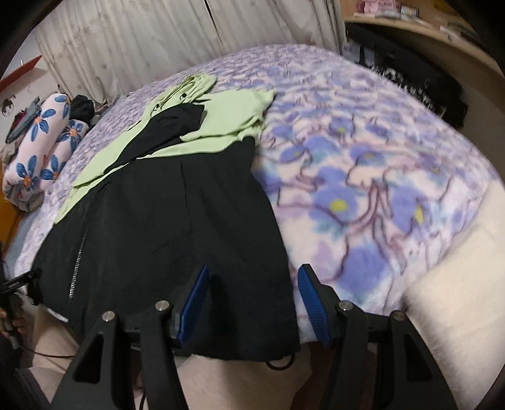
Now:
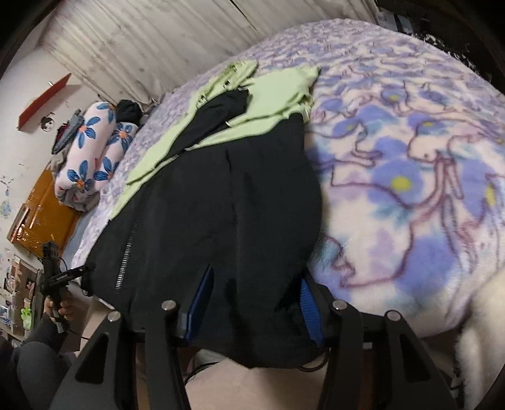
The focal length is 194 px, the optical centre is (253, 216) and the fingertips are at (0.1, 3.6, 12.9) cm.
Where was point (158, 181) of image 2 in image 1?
[109, 187]
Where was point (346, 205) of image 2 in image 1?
[290, 222]
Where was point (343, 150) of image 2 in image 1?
[289, 175]
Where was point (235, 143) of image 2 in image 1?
[188, 158]
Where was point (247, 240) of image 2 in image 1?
[205, 250]
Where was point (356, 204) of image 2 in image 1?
[299, 221]
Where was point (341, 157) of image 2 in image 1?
[287, 180]
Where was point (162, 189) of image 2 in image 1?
[113, 196]
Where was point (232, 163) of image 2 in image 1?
[186, 177]
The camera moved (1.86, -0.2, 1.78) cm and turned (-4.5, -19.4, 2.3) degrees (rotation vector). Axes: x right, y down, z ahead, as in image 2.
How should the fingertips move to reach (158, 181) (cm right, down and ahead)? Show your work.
In image 1: (109, 187)
Lens distortion: too large to triangulate
Depth ≈ 30.0 cm
Right of the camera ≈ -16.2 cm
Down from the camera ≈ -6.1 cm
Offset = (right, down, depth) − fingertips = (-16.2, -6.1, 30.0) − (0.1, 3.6, 12.9) = (-16.3, -9.7, 17.1) cm
Between the fingers? no
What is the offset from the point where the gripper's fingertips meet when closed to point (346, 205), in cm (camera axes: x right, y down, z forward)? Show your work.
In image 1: (290, 222)
Lens distortion: too large to triangulate
Depth ≈ 12.1 cm
Right of the camera ≈ 6.3 cm
Down from the camera ≈ -0.8 cm
Offset = (right, down, depth) − fingertips = (6.3, -0.8, 12.1) − (0.1, 3.6, 12.9) = (6.2, -4.4, -0.8) cm
Between the fingers? no
